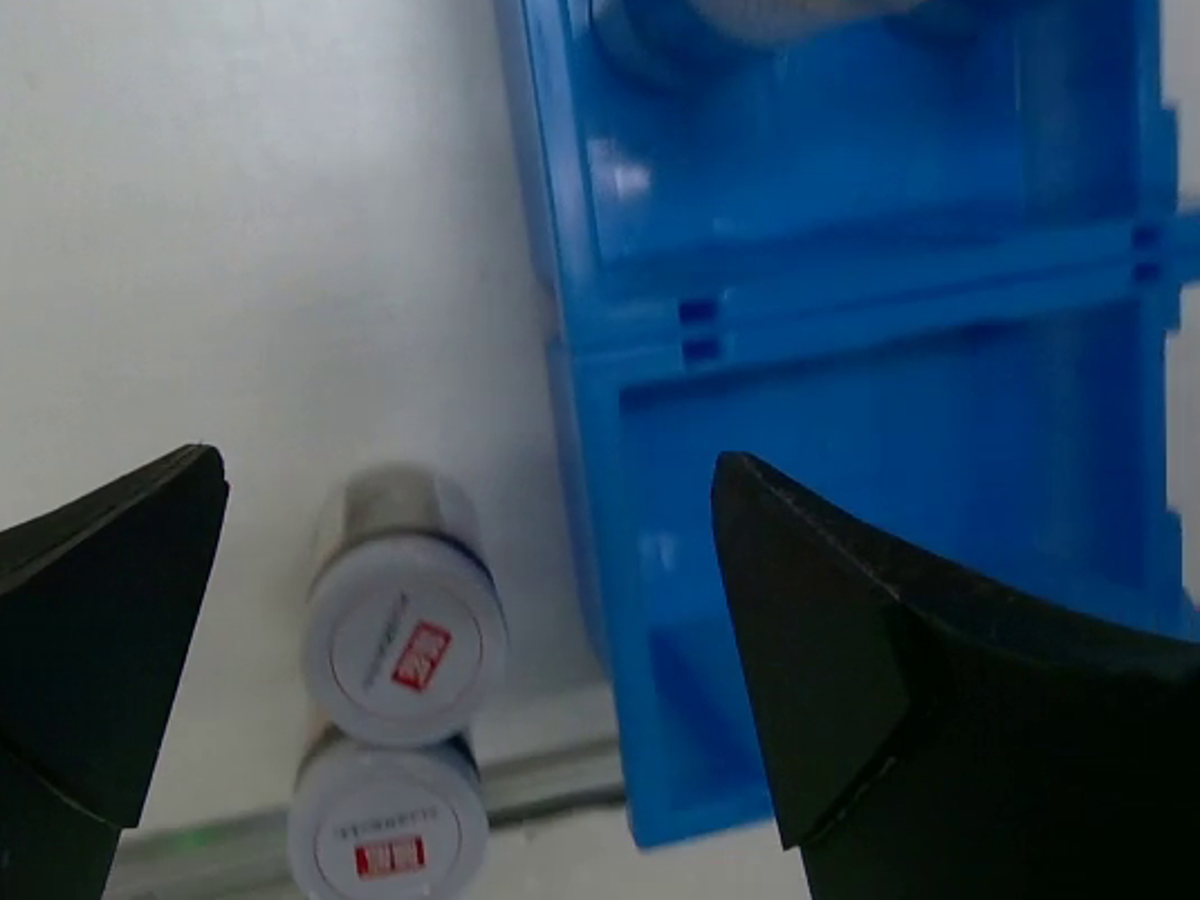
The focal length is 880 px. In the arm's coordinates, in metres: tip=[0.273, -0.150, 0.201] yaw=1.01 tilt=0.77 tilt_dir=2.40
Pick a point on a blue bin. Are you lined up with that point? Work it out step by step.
Blue bin: at (882, 261)
Spot straight below the gripper: (396, 349)
Offset right in the picture ≈ 0.126 m
Offset up in the picture ≈ 0.034 m
Picture right, in the arm's axes = (cos(yaw), sin(yaw)) = (cos(1.01), sin(1.01)) = (0.532, 0.847)
Picture up, in the arm's axes = (-sin(yaw), cos(yaw)) = (-0.847, 0.532)
Move = offset right * picture right + offset up * picture up = 0.126 * (0.532, 0.847) + 0.034 * (-0.847, 0.532) = (0.038, 0.125) m
New position = tip + move = (0.273, -0.150) + (0.038, 0.125) = (0.311, -0.025) m
Distance to move = sqrt(0.038^2 + 0.125^2) = 0.131 m
Lined up (within 0.02 m)? 0.131 >= 0.02, so no
